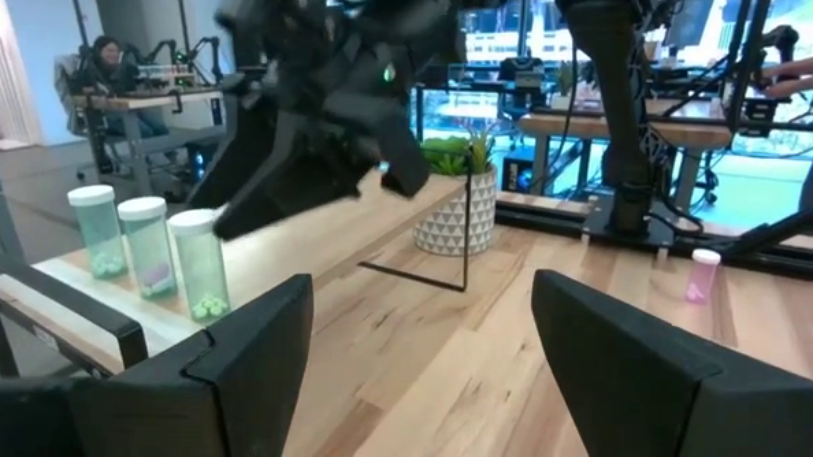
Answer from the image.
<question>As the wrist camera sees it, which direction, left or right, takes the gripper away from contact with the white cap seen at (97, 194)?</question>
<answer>right</answer>
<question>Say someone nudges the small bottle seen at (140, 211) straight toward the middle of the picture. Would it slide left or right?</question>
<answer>right</answer>
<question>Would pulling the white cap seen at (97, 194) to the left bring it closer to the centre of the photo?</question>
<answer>no</answer>
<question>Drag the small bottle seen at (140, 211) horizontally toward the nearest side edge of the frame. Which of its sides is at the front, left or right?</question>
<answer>left</answer>
